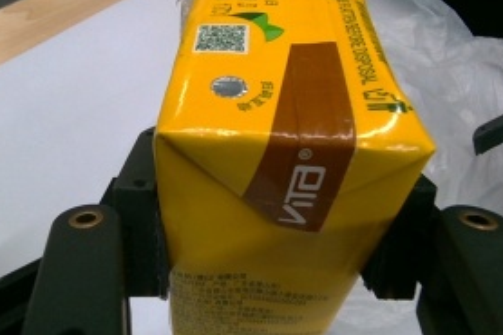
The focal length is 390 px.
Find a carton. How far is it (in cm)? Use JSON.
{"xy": [283, 167], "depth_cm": 6.3}
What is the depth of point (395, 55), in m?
0.37
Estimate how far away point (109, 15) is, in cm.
37.3
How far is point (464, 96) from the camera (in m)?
0.39
